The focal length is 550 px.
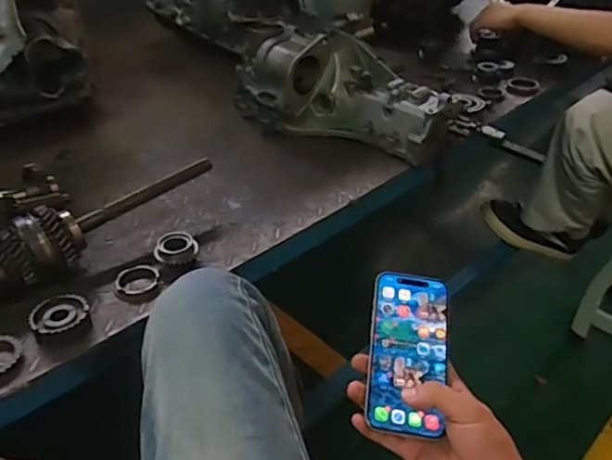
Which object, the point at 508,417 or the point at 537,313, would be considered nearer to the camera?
the point at 508,417

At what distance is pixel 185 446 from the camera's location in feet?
1.536

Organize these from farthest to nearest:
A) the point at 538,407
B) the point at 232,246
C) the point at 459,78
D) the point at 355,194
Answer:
the point at 538,407 → the point at 459,78 → the point at 355,194 → the point at 232,246

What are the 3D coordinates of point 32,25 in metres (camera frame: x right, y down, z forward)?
(-0.443, -0.331, 0.891)

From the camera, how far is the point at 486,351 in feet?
4.413

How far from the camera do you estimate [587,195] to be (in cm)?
117.1

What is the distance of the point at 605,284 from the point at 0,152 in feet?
4.450

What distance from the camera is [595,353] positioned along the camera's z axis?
137.3cm

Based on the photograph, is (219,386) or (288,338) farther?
(288,338)

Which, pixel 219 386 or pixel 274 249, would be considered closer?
pixel 219 386

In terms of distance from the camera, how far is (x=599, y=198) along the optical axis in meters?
1.175

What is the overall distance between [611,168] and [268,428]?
0.913m

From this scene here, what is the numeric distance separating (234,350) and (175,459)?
104 millimetres

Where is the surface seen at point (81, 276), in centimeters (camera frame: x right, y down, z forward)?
(-26.9, 5.6, 65.8)

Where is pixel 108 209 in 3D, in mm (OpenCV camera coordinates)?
(-241, -25, 669)

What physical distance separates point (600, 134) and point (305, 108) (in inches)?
22.76

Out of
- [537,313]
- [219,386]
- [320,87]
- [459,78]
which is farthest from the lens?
[537,313]

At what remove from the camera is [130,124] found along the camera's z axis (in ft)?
3.323

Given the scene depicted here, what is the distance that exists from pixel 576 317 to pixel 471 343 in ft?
1.000

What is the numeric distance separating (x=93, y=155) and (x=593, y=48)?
943 mm

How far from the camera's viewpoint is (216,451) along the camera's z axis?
0.457 metres

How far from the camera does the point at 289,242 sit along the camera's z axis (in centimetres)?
72.4

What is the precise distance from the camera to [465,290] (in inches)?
55.16
